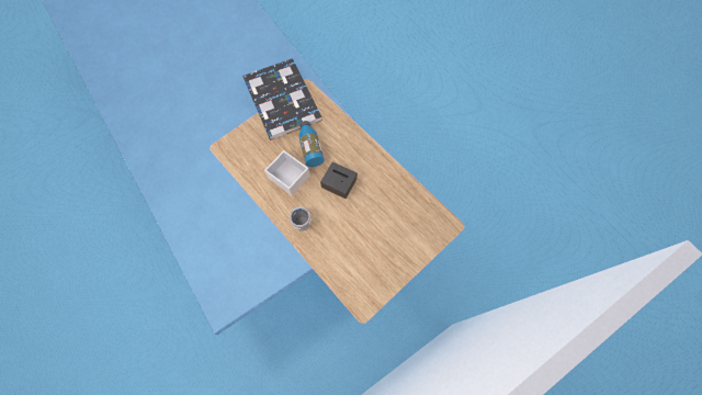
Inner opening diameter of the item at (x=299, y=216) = 1.8 inches
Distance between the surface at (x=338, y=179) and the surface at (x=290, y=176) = 5.7 inches
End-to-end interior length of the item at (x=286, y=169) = 3.2 inches
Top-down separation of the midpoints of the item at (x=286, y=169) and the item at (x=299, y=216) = 5.7 inches
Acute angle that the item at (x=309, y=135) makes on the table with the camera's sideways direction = 75°
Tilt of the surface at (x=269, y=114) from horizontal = 0°
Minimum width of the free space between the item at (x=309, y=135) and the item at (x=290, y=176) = 0.4 inches
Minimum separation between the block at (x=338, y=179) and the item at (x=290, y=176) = 1.8 inches
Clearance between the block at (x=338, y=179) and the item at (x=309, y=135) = 1.0 inches
